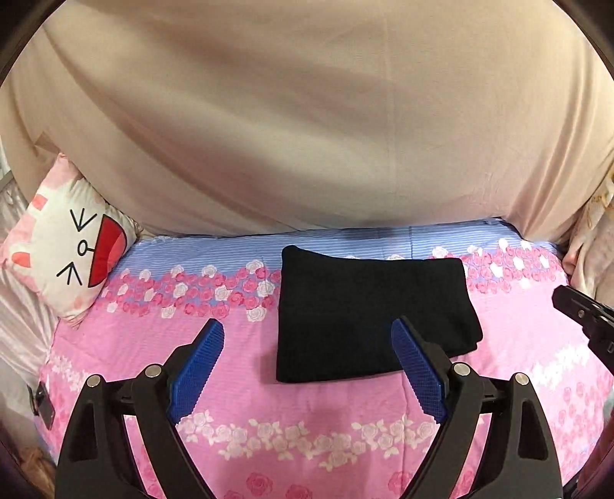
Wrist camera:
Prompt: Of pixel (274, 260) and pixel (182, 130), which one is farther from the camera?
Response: Probably pixel (274, 260).

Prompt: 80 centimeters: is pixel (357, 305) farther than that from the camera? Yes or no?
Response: No.

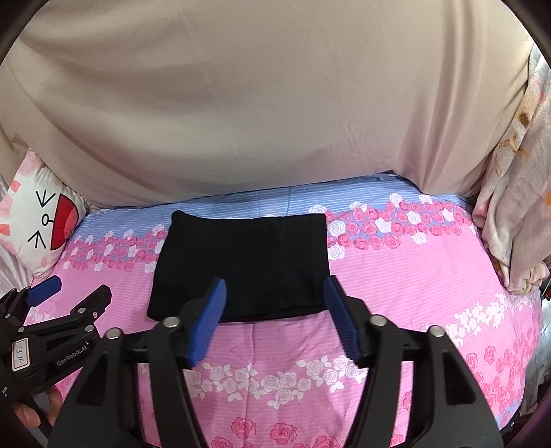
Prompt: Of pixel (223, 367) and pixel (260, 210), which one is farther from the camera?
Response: Probably pixel (260, 210).

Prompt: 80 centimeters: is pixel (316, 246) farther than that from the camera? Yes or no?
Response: No.

